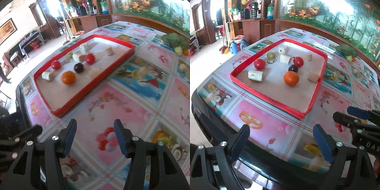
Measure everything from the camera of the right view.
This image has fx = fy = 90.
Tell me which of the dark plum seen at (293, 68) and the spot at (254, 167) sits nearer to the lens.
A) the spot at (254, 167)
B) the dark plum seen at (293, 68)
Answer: A) the spot at (254, 167)
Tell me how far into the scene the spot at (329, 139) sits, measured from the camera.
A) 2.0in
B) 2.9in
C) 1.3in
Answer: B) 2.9in
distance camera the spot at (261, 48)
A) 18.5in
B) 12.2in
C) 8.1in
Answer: B) 12.2in
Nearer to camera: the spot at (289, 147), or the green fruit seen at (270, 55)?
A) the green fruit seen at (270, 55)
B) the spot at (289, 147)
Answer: B) the spot at (289, 147)
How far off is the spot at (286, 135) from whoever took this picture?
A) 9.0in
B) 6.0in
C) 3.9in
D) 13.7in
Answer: B) 6.0in
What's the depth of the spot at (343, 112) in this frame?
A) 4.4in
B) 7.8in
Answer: B) 7.8in
